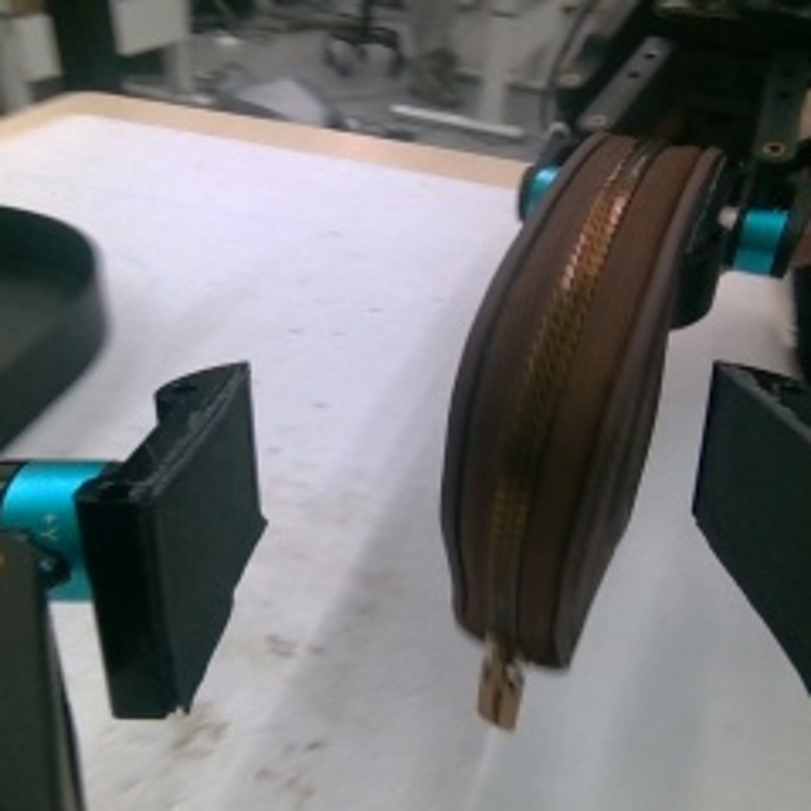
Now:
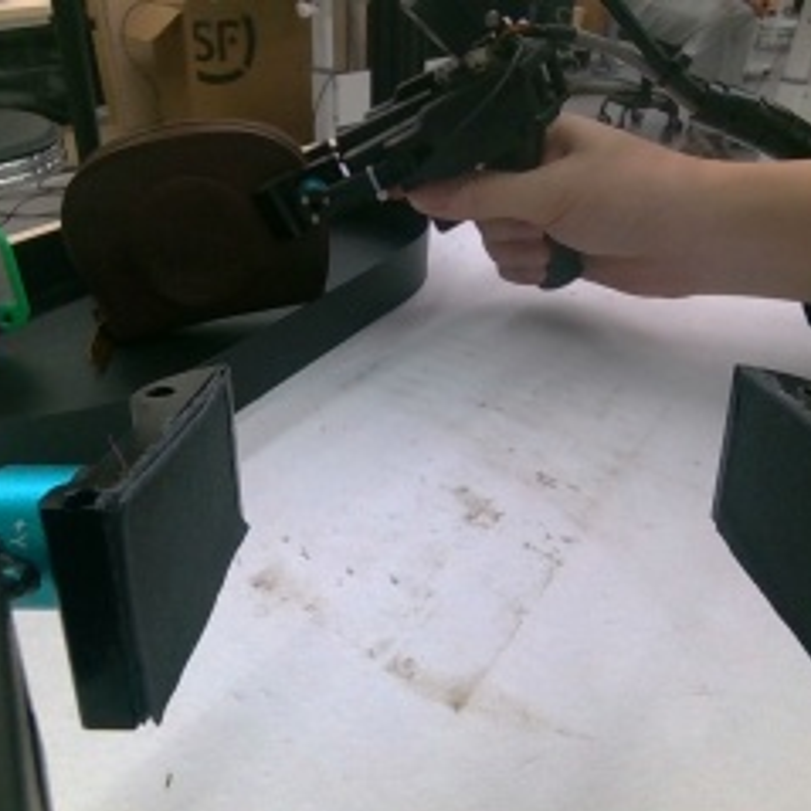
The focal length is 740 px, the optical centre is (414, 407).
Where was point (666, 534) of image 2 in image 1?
[438, 694]
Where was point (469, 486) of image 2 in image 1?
hidden
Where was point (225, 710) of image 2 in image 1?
out of view
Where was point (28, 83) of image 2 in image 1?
out of view
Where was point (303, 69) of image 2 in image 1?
out of view
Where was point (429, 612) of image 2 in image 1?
out of view
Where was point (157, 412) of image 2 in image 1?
on the gripper
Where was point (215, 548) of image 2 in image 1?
on the gripper
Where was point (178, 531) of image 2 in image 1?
on the gripper
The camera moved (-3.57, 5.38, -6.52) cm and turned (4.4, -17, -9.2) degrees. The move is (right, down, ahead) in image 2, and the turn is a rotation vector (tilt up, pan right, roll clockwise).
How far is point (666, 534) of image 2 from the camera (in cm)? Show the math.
In image 1: (438, 694)
Lens distortion: small
Corrected for the turn = (438, 694) rotated by (-4.4, 17, 9.2) degrees = (614, 796)
Shift in y = 796 - 534 = 262 px
Pixels from centre = 796 - 407 = 389 px
Depth = (focal length * move down - pixels from centre * move ahead) / shift = (740 * 5.38 - 389 * (-6.52)) / 262 = (3981.2 - (-2536.28)) / 262 = 6517.48 / 262 = 24.9 cm
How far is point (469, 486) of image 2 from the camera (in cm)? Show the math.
In image 1: hidden, so can't triangulate
Depth ≈ 26.5 cm
